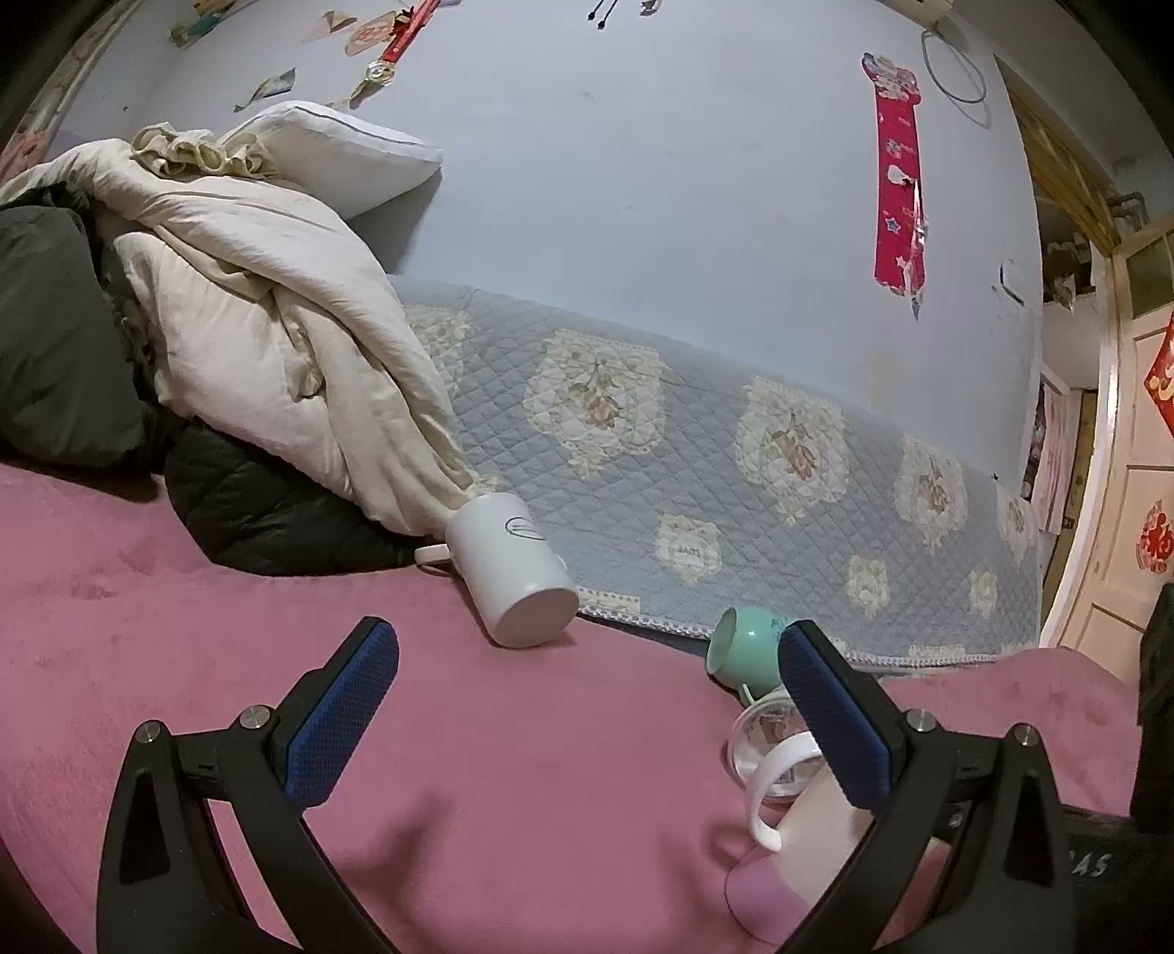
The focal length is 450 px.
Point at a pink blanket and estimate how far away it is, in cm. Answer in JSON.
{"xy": [544, 800], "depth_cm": 18.6}
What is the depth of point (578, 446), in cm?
59.1
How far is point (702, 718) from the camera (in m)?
0.313
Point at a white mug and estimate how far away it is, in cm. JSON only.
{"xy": [519, 584], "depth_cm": 31.5}
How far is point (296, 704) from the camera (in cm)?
6.7
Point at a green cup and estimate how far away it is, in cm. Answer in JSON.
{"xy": [743, 643], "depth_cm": 37.0}
